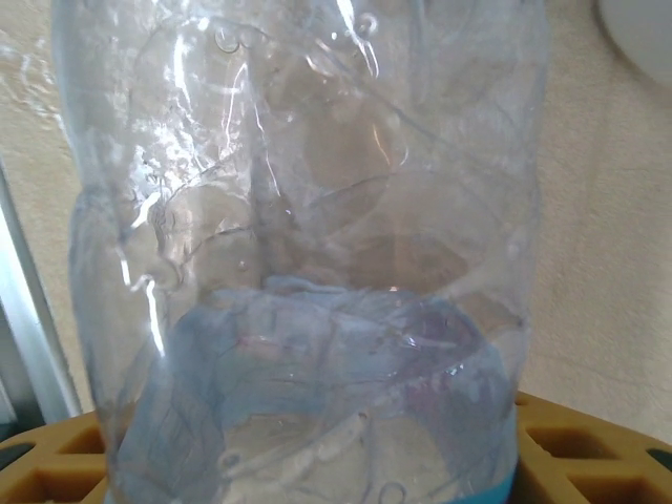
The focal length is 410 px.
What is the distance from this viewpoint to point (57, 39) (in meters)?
0.090

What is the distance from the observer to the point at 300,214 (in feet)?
0.309

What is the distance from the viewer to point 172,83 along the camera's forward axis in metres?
0.090

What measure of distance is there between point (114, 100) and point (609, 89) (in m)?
0.115

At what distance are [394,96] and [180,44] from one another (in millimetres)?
48

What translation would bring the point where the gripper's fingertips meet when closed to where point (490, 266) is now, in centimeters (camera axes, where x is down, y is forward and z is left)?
(-2.9, 1.5, -4.1)

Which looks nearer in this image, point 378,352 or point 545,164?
point 378,352

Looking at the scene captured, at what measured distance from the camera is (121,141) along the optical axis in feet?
0.311

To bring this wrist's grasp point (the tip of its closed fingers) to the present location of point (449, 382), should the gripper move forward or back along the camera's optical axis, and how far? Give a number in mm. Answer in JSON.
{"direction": "back", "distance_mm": 30}

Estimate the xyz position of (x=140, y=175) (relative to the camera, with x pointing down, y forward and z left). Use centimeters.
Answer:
(-1.7, 9.6, 4.5)

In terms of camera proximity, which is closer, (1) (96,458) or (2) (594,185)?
(1) (96,458)

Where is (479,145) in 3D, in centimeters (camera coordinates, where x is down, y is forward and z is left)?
(-2.5, 9.9, -3.5)

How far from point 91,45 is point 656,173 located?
0.456 ft

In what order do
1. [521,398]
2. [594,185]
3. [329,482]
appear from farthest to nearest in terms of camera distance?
[594,185]
[521,398]
[329,482]

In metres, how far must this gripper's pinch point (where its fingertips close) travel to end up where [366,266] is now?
0.031

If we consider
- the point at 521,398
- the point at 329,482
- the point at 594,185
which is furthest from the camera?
the point at 594,185

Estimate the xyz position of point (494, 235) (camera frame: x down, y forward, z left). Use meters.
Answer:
(-0.004, 0.107, -0.041)

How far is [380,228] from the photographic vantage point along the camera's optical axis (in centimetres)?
9.7

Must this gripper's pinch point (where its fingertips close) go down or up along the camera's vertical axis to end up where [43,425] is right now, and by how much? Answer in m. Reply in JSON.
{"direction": "down", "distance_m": 0.019}

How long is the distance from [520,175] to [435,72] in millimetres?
34

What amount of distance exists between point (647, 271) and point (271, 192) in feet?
0.344

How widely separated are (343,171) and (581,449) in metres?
0.070

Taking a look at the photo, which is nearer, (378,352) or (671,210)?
(378,352)

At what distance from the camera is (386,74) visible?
9.1cm

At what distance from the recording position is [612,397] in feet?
0.416

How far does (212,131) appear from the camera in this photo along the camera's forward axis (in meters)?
0.092

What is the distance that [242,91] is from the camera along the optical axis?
0.296 feet
